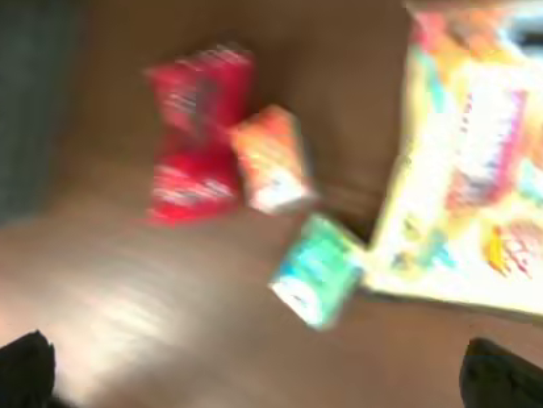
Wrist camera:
In this photo, of pixel column 377, row 144 and pixel column 82, row 140, the one closer to the camera is pixel column 377, row 144.
Pixel column 355, row 215 is at a depth of 14.4 in.
For pixel column 389, row 371 versus pixel column 306, row 88, closer to the camera is pixel column 389, row 371.
The vector from pixel column 70, row 199 to pixel column 377, row 144 has a length of 16.9 in.
From the viewpoint of this photo, pixel column 70, row 199 is 22.8 in away.
The scene depth at pixel column 350, row 308 is 14.1 in.
